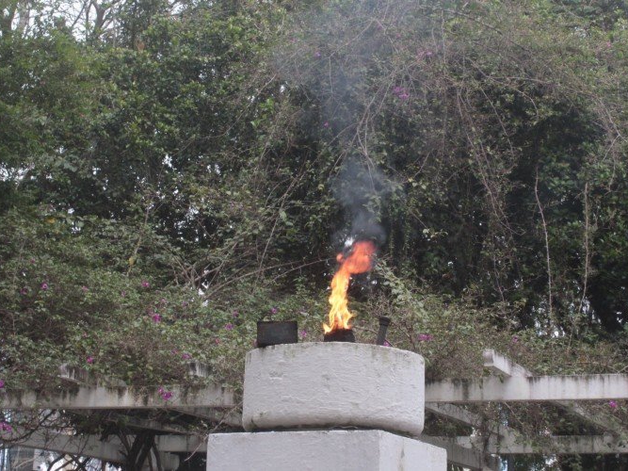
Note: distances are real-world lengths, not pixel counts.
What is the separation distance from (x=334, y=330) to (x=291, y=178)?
21.4ft

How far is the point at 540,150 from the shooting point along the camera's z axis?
10545 mm

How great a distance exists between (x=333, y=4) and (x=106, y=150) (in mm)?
3308

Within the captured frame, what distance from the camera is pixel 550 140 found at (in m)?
10.6

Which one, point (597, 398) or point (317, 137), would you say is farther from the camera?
point (317, 137)

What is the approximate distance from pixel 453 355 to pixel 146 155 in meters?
5.75

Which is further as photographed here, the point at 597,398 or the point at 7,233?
the point at 7,233

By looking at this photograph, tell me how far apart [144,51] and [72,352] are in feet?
17.0

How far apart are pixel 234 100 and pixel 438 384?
534cm

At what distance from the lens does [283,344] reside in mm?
4141

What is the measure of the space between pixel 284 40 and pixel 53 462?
5.48 metres

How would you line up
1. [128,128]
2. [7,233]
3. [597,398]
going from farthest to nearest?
1. [128,128]
2. [7,233]
3. [597,398]

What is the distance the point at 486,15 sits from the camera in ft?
35.0

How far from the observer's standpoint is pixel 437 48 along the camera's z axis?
10167 mm

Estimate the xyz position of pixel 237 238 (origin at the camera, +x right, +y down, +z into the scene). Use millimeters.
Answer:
(-804, 35, 10037)

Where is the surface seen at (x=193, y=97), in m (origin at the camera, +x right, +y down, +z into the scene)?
(-1.47, -1.69, 11.65)

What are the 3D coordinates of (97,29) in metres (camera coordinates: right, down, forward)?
(-3.12, -2.97, 13.76)

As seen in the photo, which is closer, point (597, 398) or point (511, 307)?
point (597, 398)

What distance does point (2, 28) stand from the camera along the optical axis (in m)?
9.36

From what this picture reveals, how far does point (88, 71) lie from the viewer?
10648 millimetres

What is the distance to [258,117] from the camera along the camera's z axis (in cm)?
1104

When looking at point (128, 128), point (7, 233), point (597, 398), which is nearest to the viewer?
point (597, 398)

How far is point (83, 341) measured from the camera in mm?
7812
